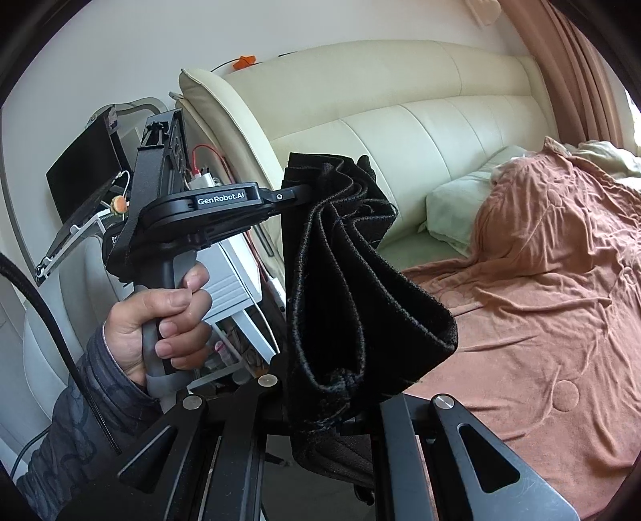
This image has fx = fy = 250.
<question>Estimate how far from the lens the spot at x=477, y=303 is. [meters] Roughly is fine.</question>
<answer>Looks like 0.39 meters.</answer>
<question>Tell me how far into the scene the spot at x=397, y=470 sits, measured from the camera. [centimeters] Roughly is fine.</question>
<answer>Roughly 5 centimeters.</answer>
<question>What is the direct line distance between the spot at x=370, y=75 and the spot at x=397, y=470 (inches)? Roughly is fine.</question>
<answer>approx 35 inches</answer>
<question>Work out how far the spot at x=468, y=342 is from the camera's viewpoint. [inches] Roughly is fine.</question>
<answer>The depth is 14 inches.</answer>
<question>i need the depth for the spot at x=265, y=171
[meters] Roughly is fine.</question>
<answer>About 0.52 meters.</answer>
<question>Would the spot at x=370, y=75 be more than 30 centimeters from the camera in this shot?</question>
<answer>Yes.</answer>
